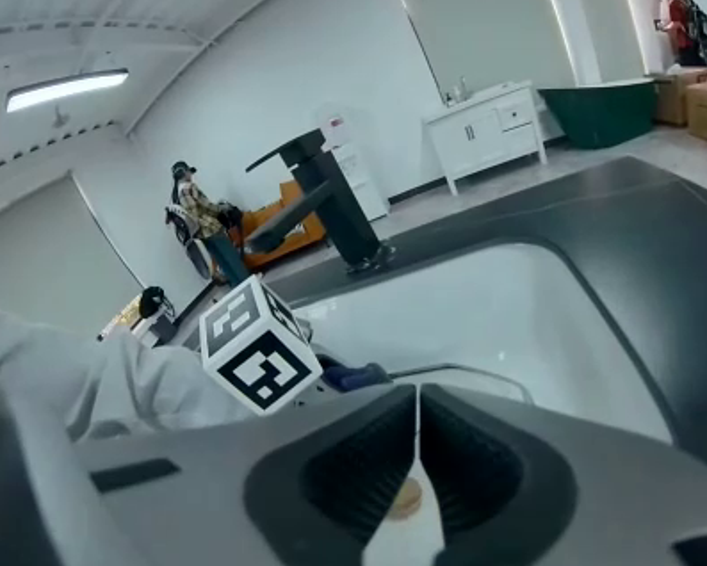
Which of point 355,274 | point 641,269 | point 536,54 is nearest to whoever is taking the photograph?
point 641,269

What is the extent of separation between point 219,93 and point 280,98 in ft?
2.693

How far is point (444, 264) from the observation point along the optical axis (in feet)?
0.927

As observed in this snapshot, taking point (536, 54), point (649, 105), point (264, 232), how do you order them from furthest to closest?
1. point (536, 54)
2. point (649, 105)
3. point (264, 232)

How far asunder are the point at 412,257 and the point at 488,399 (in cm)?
23.6

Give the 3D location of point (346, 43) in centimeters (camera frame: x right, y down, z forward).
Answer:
(-19.5, -235.6, 212.1)

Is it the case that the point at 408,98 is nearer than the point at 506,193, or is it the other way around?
the point at 506,193

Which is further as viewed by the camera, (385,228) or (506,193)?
(385,228)

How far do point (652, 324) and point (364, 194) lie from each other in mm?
2842

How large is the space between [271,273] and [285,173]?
3.875 feet

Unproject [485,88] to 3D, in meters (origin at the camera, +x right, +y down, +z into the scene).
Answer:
(1.259, -1.996, 2.088)

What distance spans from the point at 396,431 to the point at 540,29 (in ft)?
11.343

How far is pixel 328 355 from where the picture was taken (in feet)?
1.003

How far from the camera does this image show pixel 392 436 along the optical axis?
9.5 centimetres

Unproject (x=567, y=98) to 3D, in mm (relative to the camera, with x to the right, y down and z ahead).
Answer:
(1753, -1579, 1499)

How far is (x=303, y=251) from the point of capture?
3106 mm

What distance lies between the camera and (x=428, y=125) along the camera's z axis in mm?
2012

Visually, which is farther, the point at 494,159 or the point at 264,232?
the point at 494,159

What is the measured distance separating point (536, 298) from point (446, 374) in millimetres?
143

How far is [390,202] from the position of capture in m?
3.011

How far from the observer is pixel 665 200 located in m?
0.142

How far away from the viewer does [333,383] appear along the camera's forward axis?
280 mm

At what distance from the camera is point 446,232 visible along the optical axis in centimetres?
31.6
